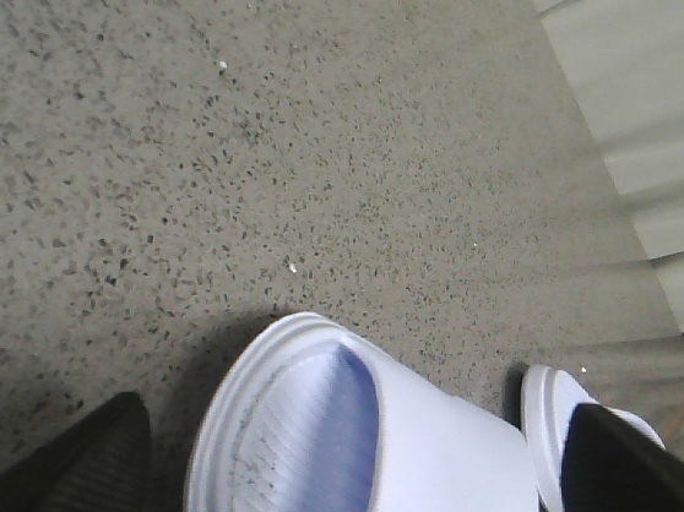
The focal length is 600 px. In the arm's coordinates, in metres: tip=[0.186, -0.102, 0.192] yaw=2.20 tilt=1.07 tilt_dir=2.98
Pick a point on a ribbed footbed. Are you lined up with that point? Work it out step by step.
Ribbed footbed: at (307, 452)
Where the gripper would land if lowered vertically: (184, 441)
Gap right in the picture ≈ 0.052 m
Gap up in the picture ≈ -0.001 m
Picture right, in the arm's axes = (cos(yaw), sin(yaw)) = (cos(2.20), sin(2.20)) = (-0.589, 0.808)
Picture up, in the arm's axes = (-sin(yaw), cos(yaw)) = (-0.808, -0.589)
Move = gap right · picture right + gap up · picture up = 0.052 · (-0.589, 0.808) + (-0.001) · (-0.808, -0.589) = (-0.030, 0.043) m
Goal = tip + move = (0.186, -0.102) + (-0.030, 0.043) = (0.156, -0.059) m
Length of the move = √((-0.030)² + 0.043²) = 0.052 m
Lined up (within 0.02 m)? 0.052 ≥ 0.02, so no
